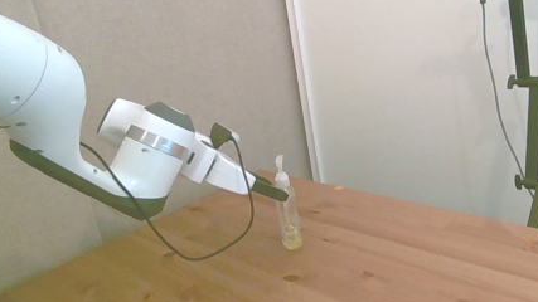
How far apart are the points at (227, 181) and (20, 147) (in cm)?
32.3
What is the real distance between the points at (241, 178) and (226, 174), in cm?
2.7
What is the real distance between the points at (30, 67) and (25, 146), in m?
0.11
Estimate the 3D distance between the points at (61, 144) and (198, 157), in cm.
26.1
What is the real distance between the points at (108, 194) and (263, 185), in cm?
29.2
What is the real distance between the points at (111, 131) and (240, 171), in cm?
21.3
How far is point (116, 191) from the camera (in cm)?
70.2
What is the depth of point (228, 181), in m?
0.84
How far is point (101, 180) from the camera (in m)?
0.68
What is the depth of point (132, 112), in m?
0.78
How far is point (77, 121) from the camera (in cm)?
60.2
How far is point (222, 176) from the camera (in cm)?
83.4
